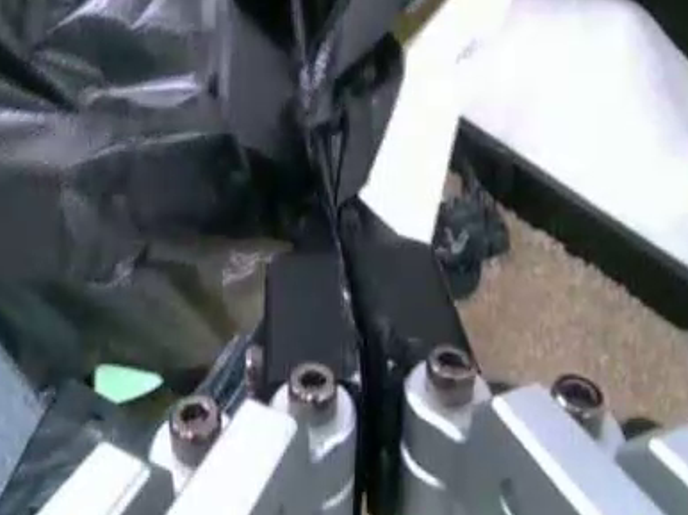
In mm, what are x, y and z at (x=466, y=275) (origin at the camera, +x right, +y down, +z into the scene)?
(117, 12, 590)

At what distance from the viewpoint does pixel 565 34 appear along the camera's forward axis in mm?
492

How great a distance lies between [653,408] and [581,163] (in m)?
0.173

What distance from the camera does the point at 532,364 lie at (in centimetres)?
55.4

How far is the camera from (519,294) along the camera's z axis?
585 millimetres

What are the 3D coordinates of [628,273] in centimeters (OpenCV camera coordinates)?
(26.5, 1.0, 58.0)

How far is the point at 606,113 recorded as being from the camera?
51.0 cm

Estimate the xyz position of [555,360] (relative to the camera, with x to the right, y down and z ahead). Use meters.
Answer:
(0.189, 0.070, 0.556)

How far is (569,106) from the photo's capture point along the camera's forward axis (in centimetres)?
52.5

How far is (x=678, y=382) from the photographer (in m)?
0.557

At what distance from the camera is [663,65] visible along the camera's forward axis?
1.517 ft

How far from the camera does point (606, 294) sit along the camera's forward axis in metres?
0.589

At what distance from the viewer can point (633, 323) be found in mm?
578
